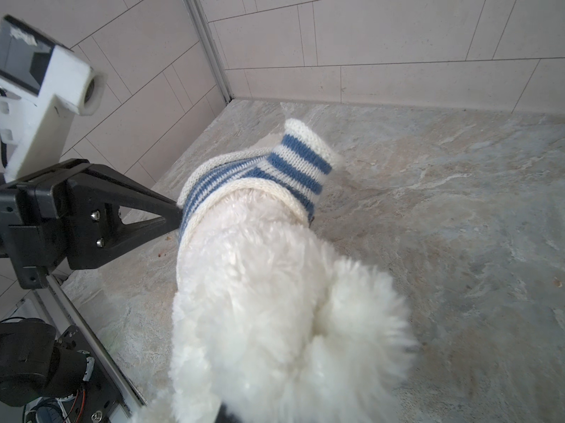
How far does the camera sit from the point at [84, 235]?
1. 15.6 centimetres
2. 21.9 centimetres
1

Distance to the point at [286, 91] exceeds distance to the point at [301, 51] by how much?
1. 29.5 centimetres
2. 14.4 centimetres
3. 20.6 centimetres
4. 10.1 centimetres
4

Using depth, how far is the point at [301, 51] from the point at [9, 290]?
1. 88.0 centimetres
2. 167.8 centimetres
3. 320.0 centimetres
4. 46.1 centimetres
1

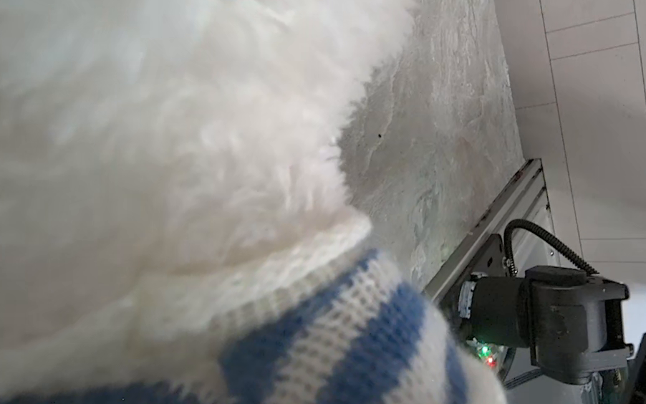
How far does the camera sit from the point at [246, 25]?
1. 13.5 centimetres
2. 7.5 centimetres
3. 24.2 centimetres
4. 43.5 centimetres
2

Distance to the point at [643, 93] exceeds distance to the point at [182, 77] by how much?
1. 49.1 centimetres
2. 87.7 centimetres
1

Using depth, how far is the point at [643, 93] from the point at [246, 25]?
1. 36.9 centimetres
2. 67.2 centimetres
2

